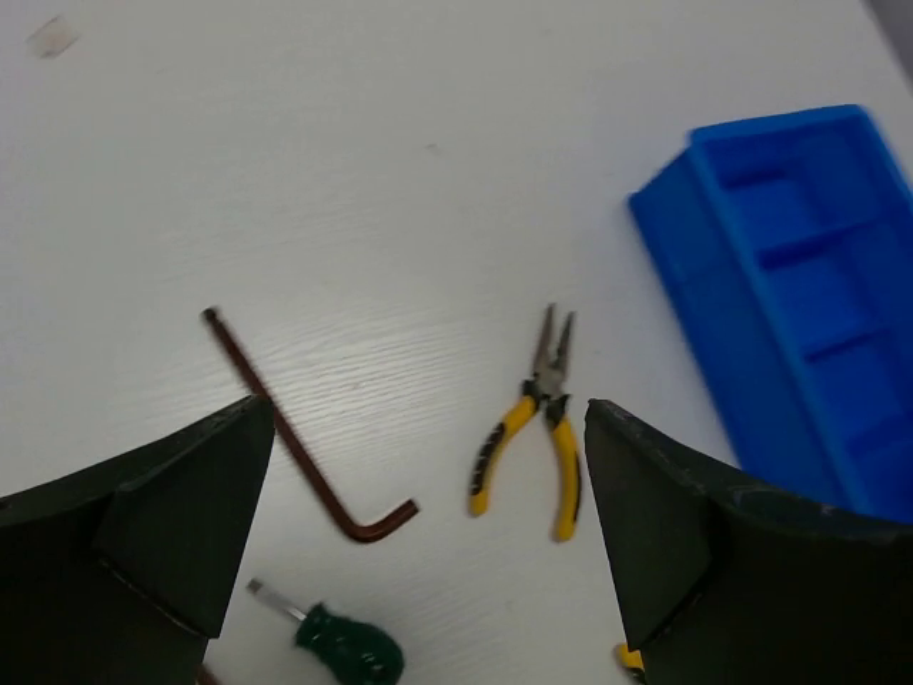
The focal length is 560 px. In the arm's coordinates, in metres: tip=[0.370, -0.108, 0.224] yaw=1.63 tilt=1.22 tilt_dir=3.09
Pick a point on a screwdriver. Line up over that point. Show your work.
Screwdriver: at (344, 644)
Going straight down, the gripper lands at: (340, 481)
Error right in the picture ≈ 0.005 m
Error up in the picture ≈ -0.087 m
Picture right, in the arm's axes = (cos(yaw), sin(yaw)) = (cos(1.63), sin(1.63)) = (-0.059, 0.998)
Picture up, in the arm's axes = (-sin(yaw), cos(yaw)) = (-0.998, -0.059)
Move = error right × picture right + error up × picture up = 0.005 × (-0.059, 0.998) + (-0.087) × (-0.998, -0.059) = (0.087, 0.010) m
Target = tip + move = (0.370, -0.108) + (0.087, 0.010) = (0.457, -0.098) m
Length of the move = √(0.087² + 0.010²) = 0.088 m
Lined up before moving (within 0.02 m)? 0.088 ≥ 0.02, so no
